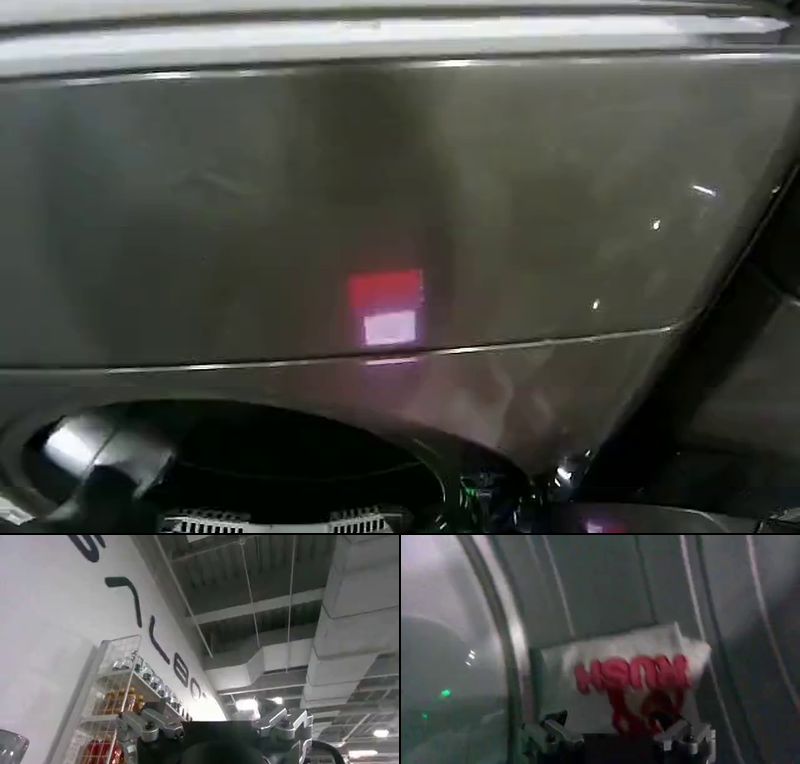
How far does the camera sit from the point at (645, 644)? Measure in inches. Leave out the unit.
7.7
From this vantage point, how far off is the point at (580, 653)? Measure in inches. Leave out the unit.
7.5
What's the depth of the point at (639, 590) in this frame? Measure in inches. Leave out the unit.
8.0
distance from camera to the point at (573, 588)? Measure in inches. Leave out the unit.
7.7
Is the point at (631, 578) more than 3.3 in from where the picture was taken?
Yes.
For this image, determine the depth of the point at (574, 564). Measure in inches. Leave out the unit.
7.6
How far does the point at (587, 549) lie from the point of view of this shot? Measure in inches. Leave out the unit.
7.6
